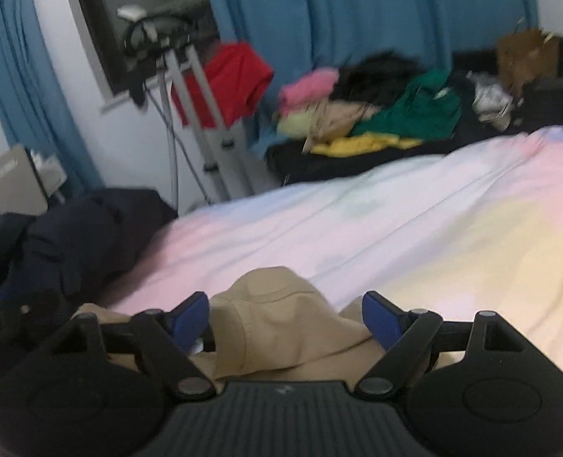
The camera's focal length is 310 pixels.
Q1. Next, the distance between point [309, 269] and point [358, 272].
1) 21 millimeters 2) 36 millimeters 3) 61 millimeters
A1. 3

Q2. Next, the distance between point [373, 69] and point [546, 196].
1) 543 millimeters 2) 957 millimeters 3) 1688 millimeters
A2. 2

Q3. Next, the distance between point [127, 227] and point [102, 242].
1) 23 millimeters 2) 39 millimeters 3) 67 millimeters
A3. 2

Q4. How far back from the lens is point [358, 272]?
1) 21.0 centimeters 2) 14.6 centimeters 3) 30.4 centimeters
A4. 3

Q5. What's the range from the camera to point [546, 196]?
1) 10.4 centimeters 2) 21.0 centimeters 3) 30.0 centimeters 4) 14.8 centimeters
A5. 3

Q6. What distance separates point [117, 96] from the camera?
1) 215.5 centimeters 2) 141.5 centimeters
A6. 2

